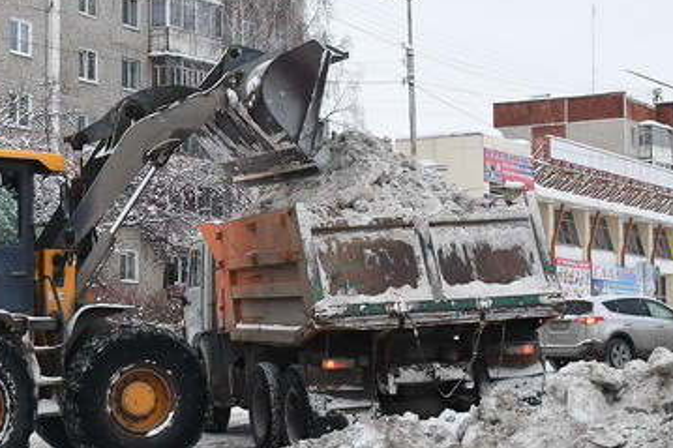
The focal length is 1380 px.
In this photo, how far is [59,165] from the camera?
12.2 m

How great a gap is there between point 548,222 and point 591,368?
53.3 metres

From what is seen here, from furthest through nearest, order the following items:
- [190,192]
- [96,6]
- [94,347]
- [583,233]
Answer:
[583,233] > [96,6] > [190,192] > [94,347]

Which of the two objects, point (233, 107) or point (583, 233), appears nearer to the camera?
point (233, 107)

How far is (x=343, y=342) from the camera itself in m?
12.4

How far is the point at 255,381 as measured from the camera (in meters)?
13.5

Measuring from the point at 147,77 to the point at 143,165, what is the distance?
42700 mm

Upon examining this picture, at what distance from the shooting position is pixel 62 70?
5054cm

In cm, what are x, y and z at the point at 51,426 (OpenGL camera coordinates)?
(-268, -191, -1286)

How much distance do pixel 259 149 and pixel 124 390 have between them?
9.25 feet

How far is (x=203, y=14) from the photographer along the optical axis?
55.6 m

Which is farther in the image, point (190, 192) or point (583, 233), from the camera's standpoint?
point (583, 233)

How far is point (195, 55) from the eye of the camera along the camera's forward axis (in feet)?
182

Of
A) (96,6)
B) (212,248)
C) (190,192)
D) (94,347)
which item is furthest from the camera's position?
(96,6)

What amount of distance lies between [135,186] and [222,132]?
3.27 ft

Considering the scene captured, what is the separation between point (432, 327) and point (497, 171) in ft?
151

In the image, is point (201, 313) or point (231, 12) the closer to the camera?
point (201, 313)

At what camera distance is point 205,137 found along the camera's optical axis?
44.8 feet

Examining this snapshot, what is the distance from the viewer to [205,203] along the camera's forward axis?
42770 millimetres

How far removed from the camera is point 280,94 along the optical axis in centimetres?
1281

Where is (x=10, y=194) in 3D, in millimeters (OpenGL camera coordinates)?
(-2836, 260, -11819)

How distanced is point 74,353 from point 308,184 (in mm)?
2877

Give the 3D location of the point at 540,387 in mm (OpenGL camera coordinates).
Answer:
(1869, -1499, -12939)
